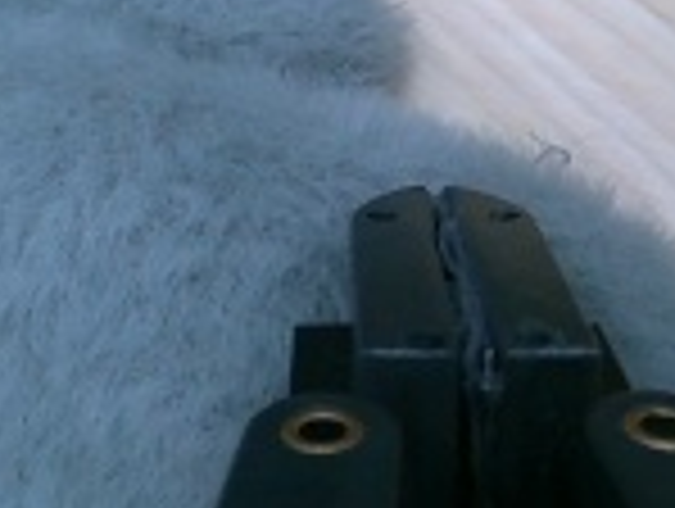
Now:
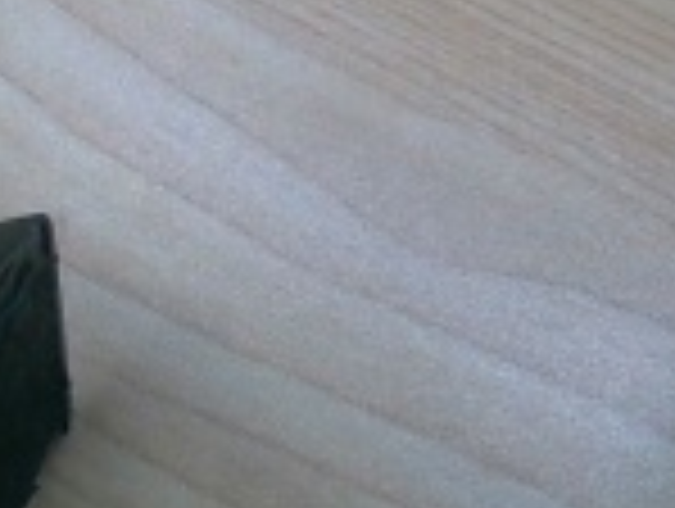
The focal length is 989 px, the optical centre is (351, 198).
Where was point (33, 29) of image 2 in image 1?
out of view
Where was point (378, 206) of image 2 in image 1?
out of view
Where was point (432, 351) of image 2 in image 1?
out of view
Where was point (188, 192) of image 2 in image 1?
out of view
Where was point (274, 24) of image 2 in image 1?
out of view
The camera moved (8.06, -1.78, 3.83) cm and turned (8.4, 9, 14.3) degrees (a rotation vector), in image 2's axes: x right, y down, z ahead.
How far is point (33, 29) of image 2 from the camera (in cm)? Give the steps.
Same point in image 1: out of view, so can't triangulate
Depth by eye ≈ 12.8 cm
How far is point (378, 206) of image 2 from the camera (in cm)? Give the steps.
Same point in image 1: out of view, so can't triangulate
Depth by eye ≈ 11.6 cm
